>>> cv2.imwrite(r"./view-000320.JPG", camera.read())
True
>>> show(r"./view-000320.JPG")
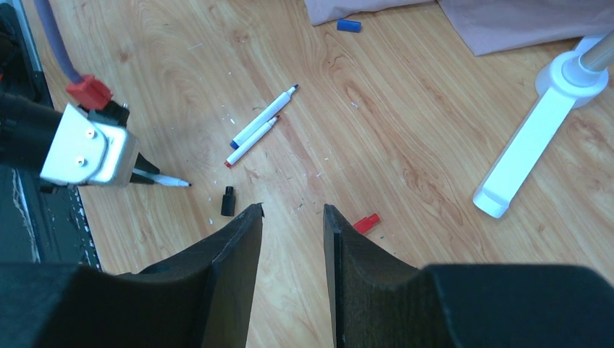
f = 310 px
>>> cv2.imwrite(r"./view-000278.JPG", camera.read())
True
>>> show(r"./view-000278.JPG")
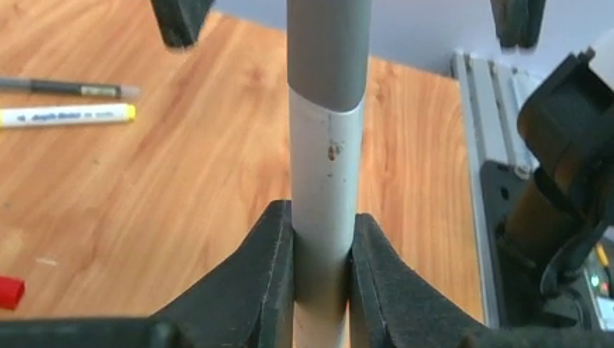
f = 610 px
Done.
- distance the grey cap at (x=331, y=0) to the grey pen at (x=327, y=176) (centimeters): 3.3
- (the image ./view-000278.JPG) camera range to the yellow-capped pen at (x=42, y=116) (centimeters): 43.5
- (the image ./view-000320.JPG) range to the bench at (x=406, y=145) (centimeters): 35.7
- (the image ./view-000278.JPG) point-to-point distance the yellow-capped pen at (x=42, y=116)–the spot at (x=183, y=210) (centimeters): 12.6
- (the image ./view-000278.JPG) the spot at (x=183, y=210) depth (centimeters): 41.2
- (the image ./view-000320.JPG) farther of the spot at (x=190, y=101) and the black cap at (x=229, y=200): spot at (x=190, y=101)
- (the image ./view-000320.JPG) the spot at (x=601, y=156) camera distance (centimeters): 33.0
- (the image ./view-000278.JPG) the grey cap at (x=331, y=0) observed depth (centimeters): 7.7
